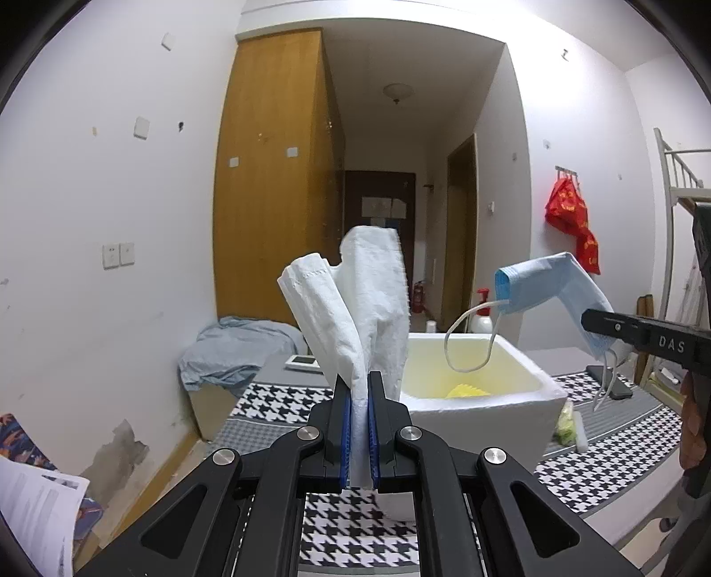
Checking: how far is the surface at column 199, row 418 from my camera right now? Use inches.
45.9 in
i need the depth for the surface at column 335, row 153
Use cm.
251.3 cm
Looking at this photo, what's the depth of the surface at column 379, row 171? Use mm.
3678 mm
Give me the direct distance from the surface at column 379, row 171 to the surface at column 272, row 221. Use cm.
284.8 cm
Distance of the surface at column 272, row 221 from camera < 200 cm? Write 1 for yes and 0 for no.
1
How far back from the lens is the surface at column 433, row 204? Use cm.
338.1 cm
